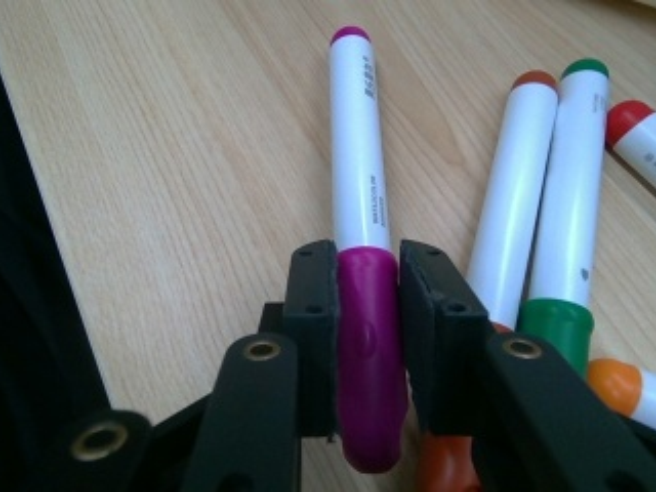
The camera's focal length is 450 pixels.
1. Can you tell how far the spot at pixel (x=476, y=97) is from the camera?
6.1 in
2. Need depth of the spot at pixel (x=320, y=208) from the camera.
5.4 in
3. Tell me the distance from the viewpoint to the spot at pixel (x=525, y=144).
5.1 in
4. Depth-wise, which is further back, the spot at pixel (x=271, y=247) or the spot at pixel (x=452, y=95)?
the spot at pixel (x=452, y=95)
